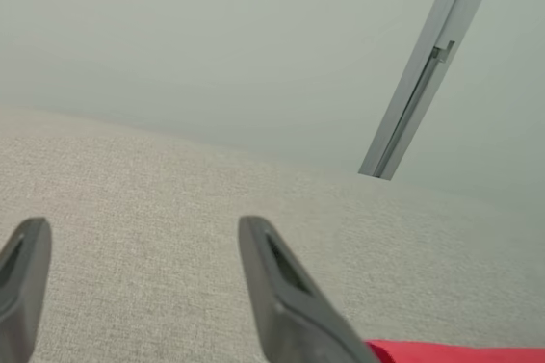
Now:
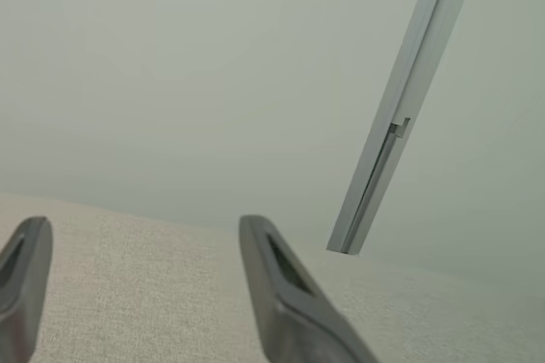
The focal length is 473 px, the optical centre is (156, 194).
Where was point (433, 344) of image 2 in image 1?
[471, 261]
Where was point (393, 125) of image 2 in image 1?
[436, 49]
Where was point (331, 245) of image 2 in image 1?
[364, 167]
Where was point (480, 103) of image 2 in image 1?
[531, 26]
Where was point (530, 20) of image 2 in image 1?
out of view
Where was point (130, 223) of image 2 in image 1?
[162, 141]
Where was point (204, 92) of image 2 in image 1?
[237, 11]
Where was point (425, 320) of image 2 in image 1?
[462, 239]
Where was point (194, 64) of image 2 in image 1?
out of view
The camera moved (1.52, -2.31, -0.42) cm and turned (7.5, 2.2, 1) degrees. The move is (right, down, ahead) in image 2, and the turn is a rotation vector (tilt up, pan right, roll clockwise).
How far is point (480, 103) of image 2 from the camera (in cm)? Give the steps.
Match in image 1: (531, 26)
Lens distortion: too large to triangulate
Depth: about 76.1 cm
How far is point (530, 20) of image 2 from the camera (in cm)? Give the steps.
Match in image 1: out of view, so can't triangulate
Depth: about 71.5 cm
